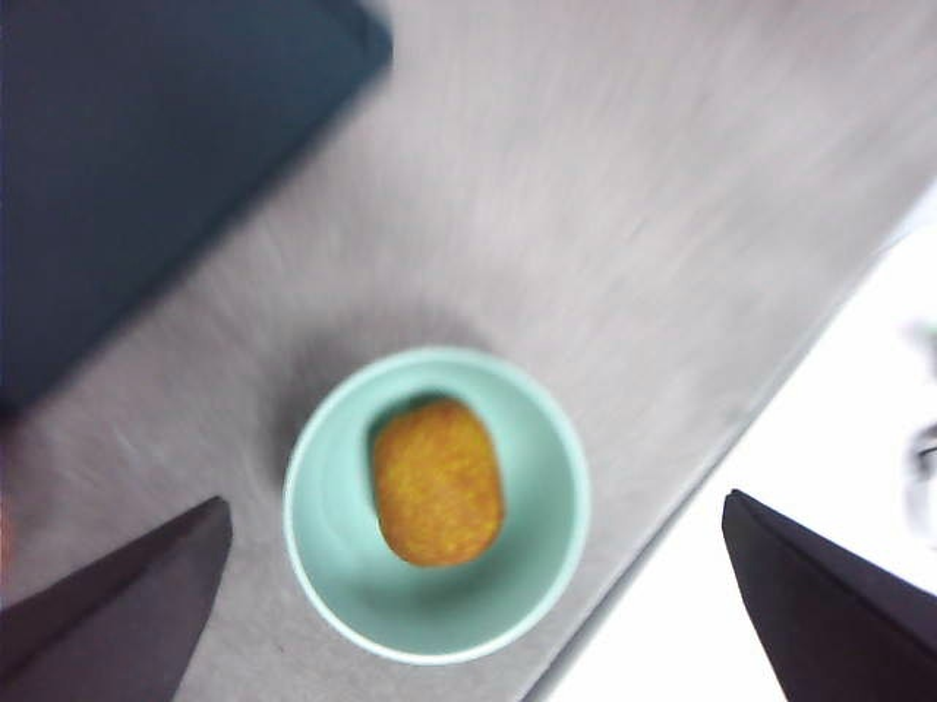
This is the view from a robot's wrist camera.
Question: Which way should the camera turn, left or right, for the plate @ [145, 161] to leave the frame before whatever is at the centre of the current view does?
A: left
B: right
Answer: B

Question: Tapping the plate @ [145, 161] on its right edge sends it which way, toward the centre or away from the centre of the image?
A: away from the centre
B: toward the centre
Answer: A

